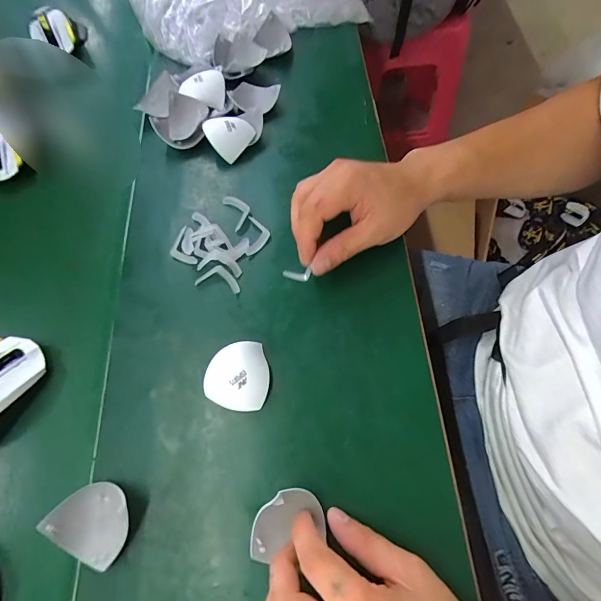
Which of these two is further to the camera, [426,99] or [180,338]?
[426,99]

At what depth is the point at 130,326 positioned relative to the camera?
357 millimetres

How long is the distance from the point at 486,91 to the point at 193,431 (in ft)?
6.33

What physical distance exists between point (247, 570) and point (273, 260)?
27.3cm

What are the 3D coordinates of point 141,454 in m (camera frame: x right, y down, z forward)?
(-0.136, 0.132, 0.311)

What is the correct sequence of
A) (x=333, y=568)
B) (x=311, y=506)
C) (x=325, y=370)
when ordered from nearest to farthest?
(x=333, y=568)
(x=311, y=506)
(x=325, y=370)

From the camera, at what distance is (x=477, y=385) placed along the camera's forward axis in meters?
0.39

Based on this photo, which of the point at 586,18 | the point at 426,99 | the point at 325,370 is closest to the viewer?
the point at 325,370

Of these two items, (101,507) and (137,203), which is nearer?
(101,507)

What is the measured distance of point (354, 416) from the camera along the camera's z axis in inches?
12.59

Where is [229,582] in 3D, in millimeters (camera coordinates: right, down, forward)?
(-54, 214, 276)

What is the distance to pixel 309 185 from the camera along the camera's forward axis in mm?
346

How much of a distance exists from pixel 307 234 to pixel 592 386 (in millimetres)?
255

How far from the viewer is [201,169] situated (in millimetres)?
430

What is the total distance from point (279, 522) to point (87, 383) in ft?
0.74

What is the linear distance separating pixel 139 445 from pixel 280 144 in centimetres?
35.5

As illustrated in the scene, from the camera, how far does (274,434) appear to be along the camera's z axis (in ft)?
1.03

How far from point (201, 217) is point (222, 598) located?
34.2 centimetres

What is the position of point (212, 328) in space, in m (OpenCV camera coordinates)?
(-0.087, 0.028, 0.358)

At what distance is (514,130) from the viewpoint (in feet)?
1.22

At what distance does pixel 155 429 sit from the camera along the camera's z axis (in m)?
0.32

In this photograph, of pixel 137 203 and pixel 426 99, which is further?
pixel 426 99

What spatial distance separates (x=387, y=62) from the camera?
87.3cm
